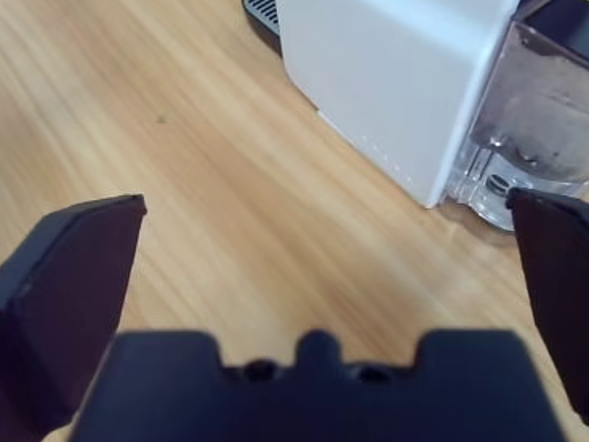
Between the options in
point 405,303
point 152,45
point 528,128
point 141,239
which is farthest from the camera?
point 152,45

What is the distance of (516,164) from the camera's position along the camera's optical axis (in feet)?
0.818

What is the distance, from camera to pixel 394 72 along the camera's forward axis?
272mm

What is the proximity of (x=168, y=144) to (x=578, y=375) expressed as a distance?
1.144 ft

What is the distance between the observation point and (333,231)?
0.338m

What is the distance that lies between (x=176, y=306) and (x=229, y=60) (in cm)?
22.5

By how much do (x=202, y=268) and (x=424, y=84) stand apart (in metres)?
0.189

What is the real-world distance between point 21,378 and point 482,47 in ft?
0.685

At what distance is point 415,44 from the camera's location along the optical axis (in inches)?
9.51

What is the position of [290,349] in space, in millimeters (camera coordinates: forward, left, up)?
(302, 2, -82)

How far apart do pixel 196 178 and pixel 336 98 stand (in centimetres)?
12.3

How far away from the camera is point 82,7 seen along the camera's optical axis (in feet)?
1.546

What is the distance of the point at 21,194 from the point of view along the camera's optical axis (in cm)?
37.5

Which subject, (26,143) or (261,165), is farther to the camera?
(26,143)

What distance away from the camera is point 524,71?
0.202 meters

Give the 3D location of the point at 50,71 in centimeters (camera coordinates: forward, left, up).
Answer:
(43.4, 21.6, 13.3)

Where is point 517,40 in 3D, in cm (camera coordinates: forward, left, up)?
(19.5, -9.4, 7.6)

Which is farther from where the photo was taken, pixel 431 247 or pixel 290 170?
pixel 290 170

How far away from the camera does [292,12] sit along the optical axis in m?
0.331

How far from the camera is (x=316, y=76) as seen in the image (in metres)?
0.356

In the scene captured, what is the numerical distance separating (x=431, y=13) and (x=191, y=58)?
0.264 m

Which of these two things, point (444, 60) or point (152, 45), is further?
point (152, 45)

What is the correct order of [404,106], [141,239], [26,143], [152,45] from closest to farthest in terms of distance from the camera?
[404,106]
[141,239]
[26,143]
[152,45]
